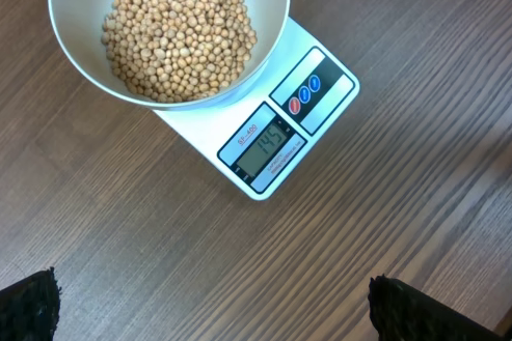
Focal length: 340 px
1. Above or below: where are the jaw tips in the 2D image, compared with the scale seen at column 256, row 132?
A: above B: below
B
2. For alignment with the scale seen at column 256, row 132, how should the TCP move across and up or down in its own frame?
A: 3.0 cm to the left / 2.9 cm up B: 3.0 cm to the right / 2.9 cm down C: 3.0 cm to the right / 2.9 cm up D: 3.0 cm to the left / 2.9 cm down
B
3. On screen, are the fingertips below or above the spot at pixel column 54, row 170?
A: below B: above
A
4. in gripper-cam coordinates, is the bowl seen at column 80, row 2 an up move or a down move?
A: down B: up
B
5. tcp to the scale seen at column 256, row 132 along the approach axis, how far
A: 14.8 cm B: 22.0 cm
B
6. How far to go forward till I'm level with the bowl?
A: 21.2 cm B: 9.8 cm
A
